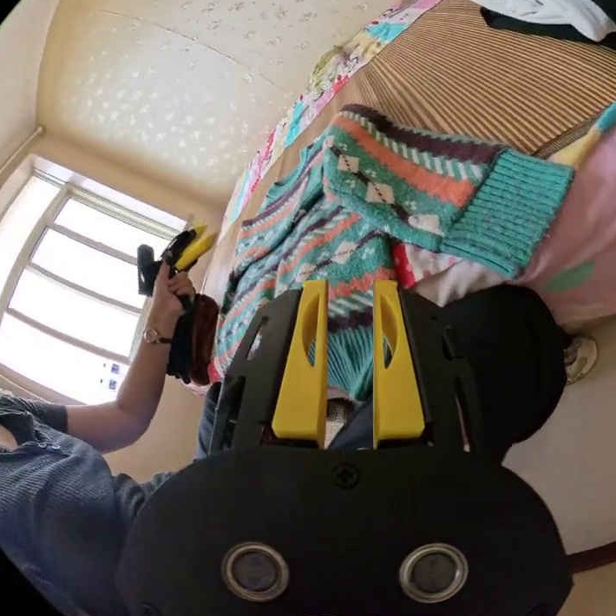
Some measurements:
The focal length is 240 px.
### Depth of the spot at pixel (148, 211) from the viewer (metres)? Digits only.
1.91

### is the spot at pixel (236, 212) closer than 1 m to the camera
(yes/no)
No

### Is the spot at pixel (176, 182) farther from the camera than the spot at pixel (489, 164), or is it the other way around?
spot at pixel (176, 182)

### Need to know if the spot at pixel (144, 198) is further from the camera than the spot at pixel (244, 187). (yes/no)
Yes

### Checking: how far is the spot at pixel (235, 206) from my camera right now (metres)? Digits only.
1.50

